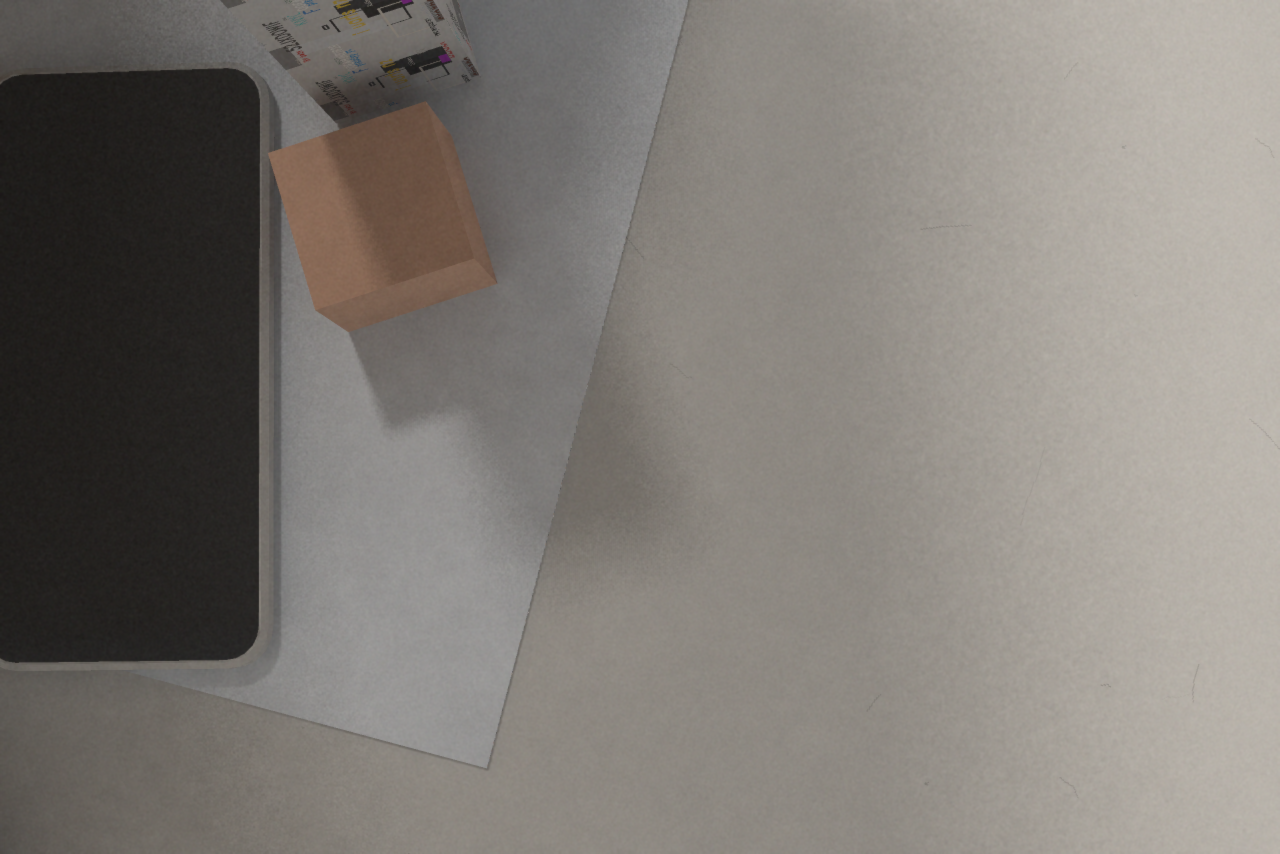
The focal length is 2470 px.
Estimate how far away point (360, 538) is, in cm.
59.5
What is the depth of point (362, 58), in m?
0.558
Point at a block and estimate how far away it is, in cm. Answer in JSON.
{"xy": [382, 218], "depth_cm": 56.3}
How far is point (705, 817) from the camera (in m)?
0.583
